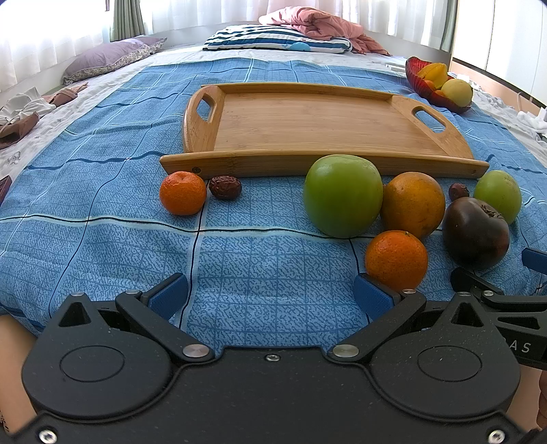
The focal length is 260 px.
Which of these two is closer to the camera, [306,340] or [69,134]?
[306,340]

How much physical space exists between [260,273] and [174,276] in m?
0.051

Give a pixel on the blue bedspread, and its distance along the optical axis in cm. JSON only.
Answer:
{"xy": [103, 239], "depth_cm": 16.4}

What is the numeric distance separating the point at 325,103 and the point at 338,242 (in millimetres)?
281

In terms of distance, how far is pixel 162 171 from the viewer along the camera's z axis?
0.746 feet

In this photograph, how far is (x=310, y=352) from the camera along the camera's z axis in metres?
0.060

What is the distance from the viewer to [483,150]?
302 mm

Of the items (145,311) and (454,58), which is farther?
(454,58)

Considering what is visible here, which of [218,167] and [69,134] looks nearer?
[218,167]

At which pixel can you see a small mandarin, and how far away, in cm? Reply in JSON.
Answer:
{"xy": [397, 259], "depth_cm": 13.3}

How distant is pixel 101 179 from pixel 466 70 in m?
1.934

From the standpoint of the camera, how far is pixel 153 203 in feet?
0.639

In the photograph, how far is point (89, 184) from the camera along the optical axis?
0.212 meters

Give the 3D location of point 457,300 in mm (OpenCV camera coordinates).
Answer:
(71, 33, 74)

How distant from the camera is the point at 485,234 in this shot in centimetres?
13.3

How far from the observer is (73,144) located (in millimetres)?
292

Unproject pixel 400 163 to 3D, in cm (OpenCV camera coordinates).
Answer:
(12.8, -5.1, 22.8)

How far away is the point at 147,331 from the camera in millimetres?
66

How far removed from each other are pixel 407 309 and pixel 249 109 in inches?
12.90
